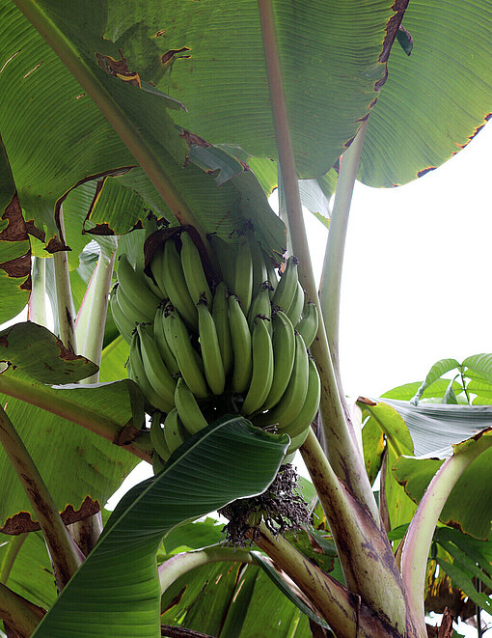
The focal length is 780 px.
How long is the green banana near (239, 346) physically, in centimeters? 17.1 cm
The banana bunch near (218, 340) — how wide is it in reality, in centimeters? 38.4 cm
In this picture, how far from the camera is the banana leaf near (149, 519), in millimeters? 1163 mm
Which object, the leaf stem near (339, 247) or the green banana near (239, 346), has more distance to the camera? The leaf stem
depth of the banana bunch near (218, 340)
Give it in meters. 1.384 m
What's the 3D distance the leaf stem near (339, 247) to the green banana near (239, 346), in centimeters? 54.2 cm
